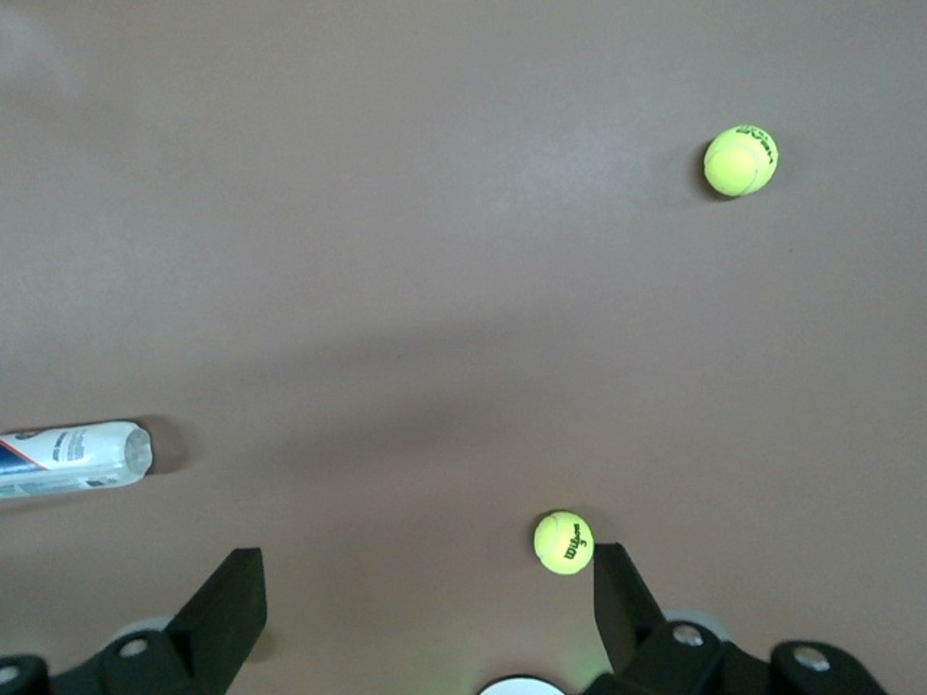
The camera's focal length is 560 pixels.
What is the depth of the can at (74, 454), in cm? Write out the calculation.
Actual span ≈ 7.5 cm
Endpoints: (71, 426), (78, 489)
Span in pixels = √((78 − 71)² + (489 − 426)²) = 63 px
Depth = focal length × actual span / span in pixels = 560 × 7.5 / 63 = 66.7 cm
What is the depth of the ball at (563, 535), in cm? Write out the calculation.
Actual span ≈ 7.1 cm
Endpoints: (563, 510), (563, 575)
Span in pixels = 575 − 510 = 65 px
Depth = focal length × actual span / span in pixels = 560 × 7.1 / 65 = 61.2 cm
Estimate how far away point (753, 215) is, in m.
0.599
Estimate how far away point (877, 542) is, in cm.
66.6
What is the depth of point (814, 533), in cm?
66.8
